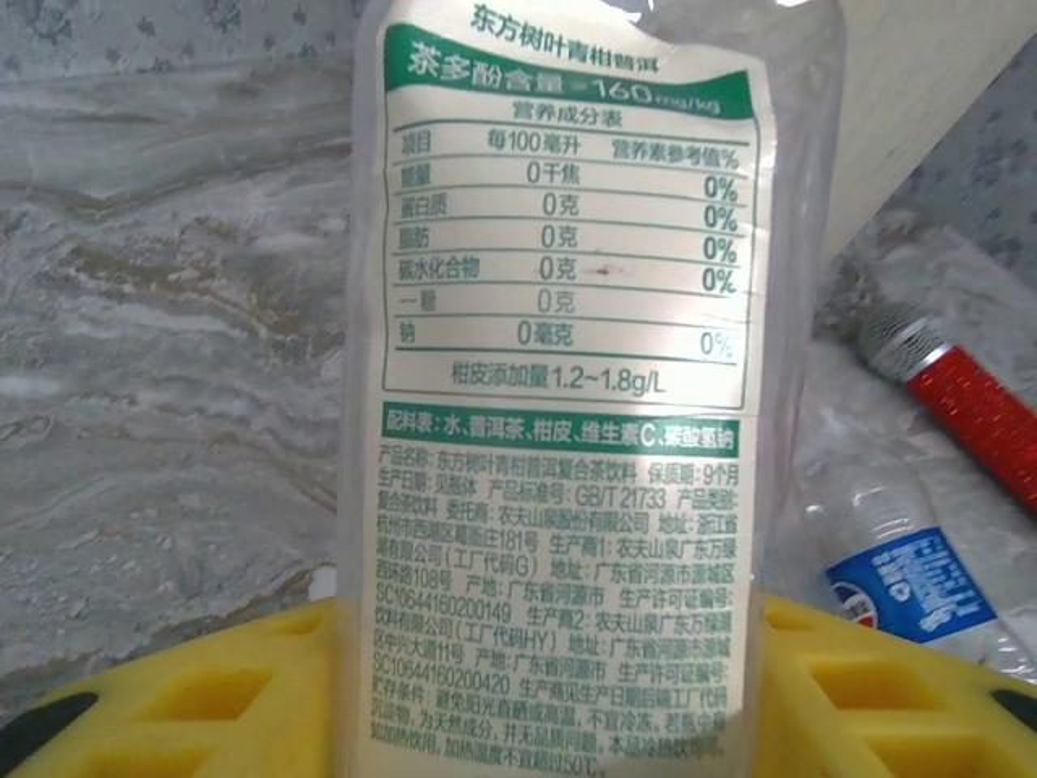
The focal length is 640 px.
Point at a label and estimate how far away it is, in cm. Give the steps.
Location: (571, 226)
Edge pixels: (370, 386), (757, 394)
Span in the image = sqrt((757 - 370)^2 + (394 - 386)^2) = 387 px
True span ≈ 3.9 cm
Distance from the camera = focal length * true span / span in the image = 640 * 3.9 / 387 = 6.4 cm
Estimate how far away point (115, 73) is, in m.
0.454
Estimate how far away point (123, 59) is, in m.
0.475
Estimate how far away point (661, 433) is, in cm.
6.1
